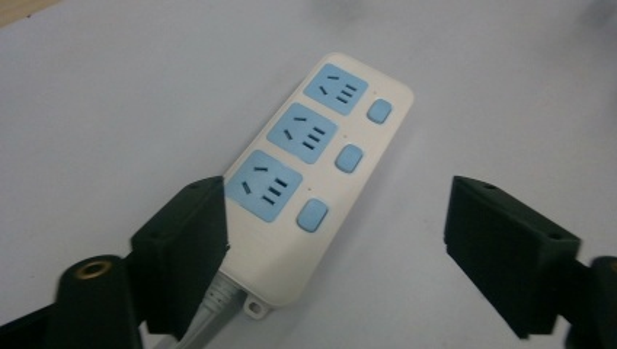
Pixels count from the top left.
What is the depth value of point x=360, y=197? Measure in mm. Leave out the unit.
209

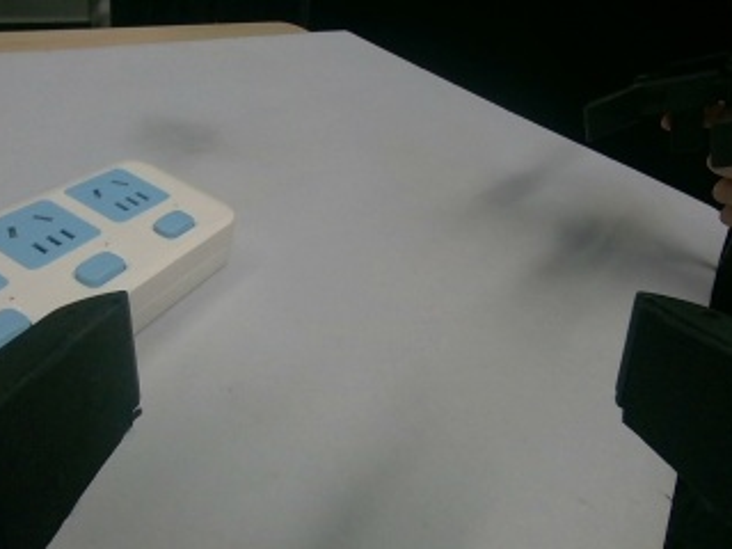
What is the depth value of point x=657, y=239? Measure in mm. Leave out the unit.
431

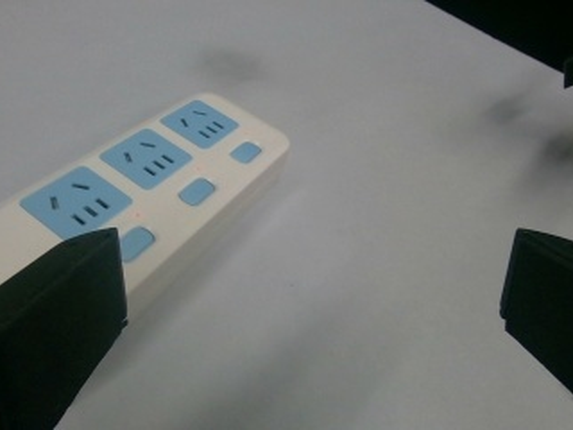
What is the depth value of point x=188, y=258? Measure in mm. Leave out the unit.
185

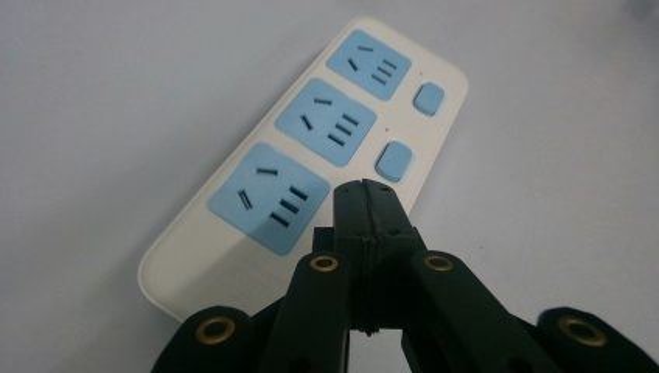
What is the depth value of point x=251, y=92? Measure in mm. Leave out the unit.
176

